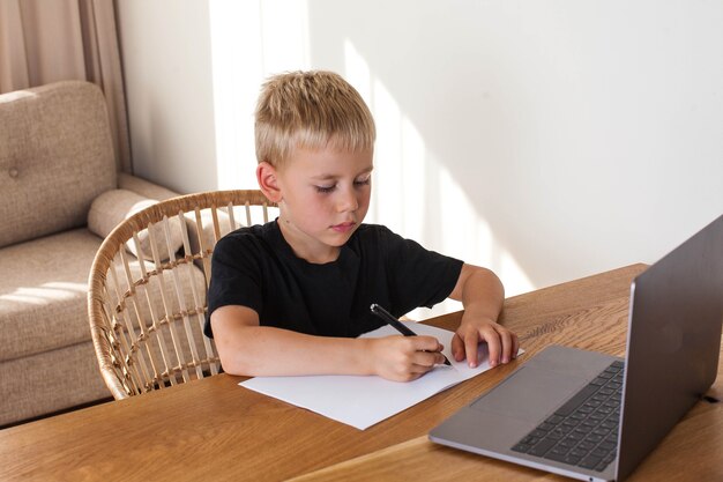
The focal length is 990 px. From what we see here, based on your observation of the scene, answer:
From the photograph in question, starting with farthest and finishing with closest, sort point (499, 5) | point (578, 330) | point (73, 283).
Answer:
point (73, 283)
point (499, 5)
point (578, 330)

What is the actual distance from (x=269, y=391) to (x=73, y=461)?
258mm

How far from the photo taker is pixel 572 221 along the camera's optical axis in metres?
1.79

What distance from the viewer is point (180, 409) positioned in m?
1.17

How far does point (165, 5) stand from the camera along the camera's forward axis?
10.6 ft

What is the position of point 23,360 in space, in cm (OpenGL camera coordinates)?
(-89, -31, -260)

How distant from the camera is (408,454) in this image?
3.36 feet

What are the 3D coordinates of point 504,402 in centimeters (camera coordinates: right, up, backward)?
(16, -19, -114)

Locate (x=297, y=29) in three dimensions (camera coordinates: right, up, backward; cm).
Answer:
(-16, 54, -254)

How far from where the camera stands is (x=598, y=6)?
5.39 feet

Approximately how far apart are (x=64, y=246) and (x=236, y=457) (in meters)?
2.18

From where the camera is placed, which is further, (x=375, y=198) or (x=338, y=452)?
(x=375, y=198)

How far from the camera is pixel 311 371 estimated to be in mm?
1249

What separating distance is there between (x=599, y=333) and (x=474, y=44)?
769 mm

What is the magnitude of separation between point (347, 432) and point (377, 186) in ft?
4.45

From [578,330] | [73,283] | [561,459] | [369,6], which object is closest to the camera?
[561,459]

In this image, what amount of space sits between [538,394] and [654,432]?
0.18 meters

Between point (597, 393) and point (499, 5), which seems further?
point (499, 5)

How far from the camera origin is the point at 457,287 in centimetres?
156

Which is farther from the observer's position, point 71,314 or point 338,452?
point 71,314

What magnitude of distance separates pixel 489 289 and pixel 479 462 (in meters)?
0.50

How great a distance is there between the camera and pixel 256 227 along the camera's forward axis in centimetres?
158

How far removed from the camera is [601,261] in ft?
5.72
